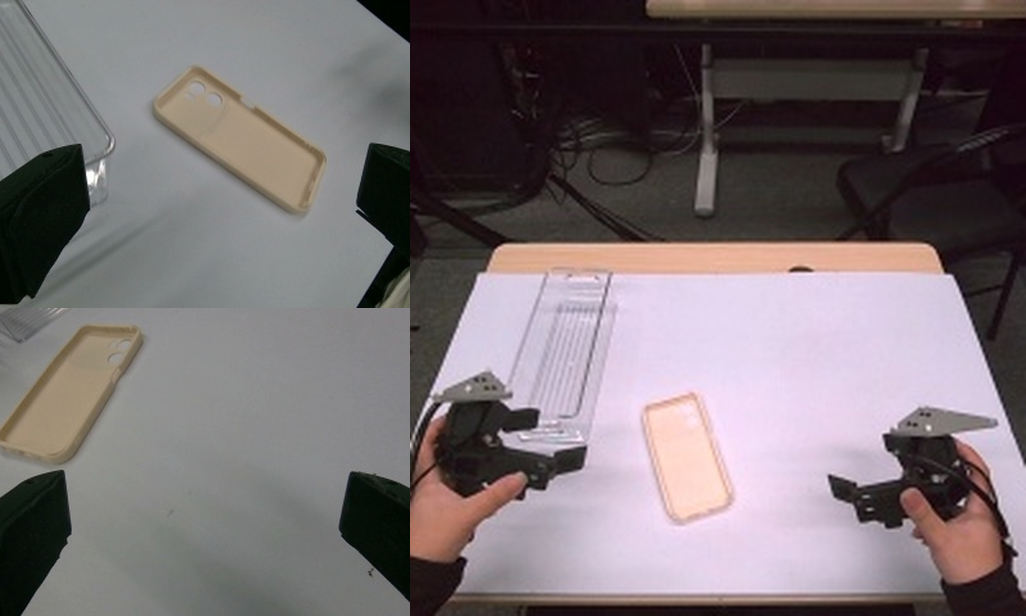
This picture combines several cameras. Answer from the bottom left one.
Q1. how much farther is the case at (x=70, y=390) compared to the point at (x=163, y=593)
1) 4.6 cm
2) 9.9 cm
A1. 2

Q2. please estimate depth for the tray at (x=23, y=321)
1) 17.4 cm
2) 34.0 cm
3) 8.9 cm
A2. 2

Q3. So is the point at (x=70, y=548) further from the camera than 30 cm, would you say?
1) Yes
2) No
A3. 2

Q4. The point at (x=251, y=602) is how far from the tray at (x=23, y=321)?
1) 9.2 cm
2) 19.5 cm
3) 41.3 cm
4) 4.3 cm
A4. 3

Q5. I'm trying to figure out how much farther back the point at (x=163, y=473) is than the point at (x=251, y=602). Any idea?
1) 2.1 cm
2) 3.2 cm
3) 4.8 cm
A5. 3

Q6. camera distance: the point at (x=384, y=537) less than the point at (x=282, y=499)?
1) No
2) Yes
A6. 2

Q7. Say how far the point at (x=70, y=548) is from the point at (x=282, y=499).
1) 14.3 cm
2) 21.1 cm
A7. 1

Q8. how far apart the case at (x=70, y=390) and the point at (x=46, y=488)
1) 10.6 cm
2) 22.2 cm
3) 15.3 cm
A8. 2

